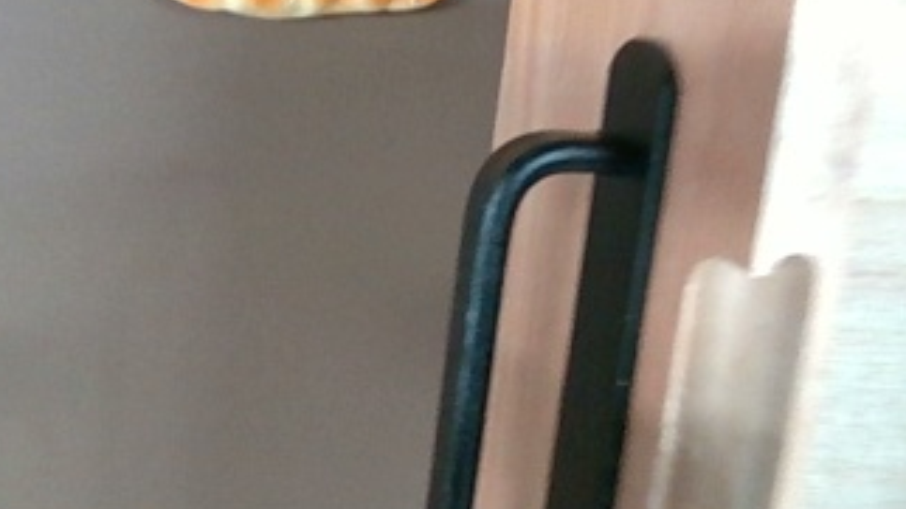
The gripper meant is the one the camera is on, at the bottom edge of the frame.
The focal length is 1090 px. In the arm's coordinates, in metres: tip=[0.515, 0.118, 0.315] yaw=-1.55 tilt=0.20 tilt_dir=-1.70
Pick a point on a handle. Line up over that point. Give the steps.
Handle: pixel (566, 451)
Going straight down, the gripper lands at: (202, 142)
Gap right in the picture ≈ 0.064 m
Gap up in the picture ≈ -0.023 m
Picture right, in the arm's axes = (cos(yaw), sin(yaw)) = (cos(-1.55), sin(-1.55)) = (0.021, -1.000)
Picture up, in the arm's axes = (-sin(yaw), cos(yaw)) = (1.000, 0.021)
Move = gap right · picture right + gap up · picture up = 0.064 · (0.021, -1.000) + (-0.023) · (1.000, 0.021) = (-0.022, -0.064) m
New position = tip + move = (0.515, 0.118) + (-0.022, -0.064) = (0.493, 0.054) m
Length of the move = √((-0.022)² + (-0.064)²) = 0.068 m
Lined up before the move (within 0.02 m)? 0.068 ≥ 0.02, so no
